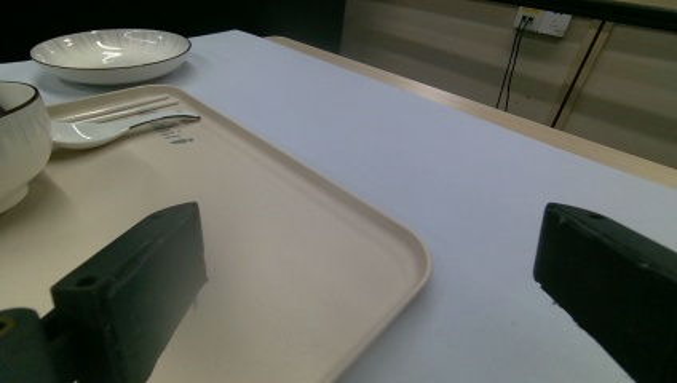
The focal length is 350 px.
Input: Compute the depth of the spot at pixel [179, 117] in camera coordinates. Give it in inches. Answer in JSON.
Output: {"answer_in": 13.9}
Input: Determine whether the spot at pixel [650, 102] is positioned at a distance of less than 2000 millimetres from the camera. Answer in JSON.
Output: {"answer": true}
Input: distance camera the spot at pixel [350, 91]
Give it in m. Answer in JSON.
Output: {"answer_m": 0.450}
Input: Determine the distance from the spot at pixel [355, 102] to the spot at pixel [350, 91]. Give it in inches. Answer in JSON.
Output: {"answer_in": 1.3}
